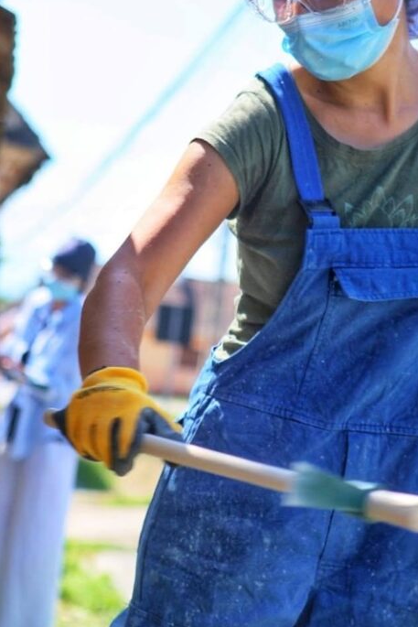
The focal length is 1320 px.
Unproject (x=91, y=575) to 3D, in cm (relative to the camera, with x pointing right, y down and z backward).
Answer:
(-85, 188, -954)

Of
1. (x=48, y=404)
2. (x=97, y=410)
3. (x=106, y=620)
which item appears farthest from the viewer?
(x=106, y=620)

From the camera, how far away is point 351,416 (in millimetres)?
2356

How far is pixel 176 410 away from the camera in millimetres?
29840

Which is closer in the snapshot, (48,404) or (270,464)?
(270,464)

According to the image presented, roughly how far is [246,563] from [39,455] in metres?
4.26

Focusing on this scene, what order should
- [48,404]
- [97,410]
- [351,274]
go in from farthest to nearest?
[48,404] → [351,274] → [97,410]

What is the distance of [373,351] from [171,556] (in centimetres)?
52

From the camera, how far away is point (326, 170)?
241cm

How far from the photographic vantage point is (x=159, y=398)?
3761 cm

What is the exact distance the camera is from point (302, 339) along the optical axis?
7.74 feet

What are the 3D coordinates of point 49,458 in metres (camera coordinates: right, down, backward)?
(-0.77, 0.70, -6.45)

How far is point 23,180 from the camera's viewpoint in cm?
1228

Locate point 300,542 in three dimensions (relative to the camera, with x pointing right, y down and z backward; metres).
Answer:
(0.16, 0.40, -2.33)

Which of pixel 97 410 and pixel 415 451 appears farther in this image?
pixel 415 451

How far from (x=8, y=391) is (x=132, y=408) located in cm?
3862

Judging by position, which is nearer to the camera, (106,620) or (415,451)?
(415,451)

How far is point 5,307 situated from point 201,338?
1412 cm

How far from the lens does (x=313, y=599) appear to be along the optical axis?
2386 millimetres

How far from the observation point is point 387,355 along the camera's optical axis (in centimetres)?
239

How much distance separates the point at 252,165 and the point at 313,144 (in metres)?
0.14

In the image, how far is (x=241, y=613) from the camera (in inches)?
90.1

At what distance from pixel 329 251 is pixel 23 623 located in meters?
4.49
